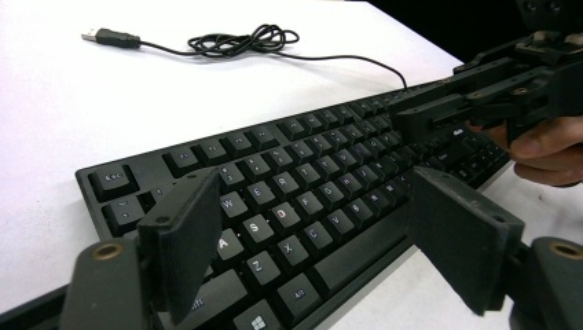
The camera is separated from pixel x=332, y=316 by 6.2 inches.
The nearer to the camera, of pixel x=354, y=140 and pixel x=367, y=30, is pixel x=354, y=140.
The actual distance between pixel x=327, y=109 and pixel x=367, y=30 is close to 12.3 inches.
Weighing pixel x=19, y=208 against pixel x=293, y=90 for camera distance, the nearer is pixel x=19, y=208.
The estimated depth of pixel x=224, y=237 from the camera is 5.9 inches.
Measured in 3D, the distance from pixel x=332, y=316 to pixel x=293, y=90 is 8.5 inches.
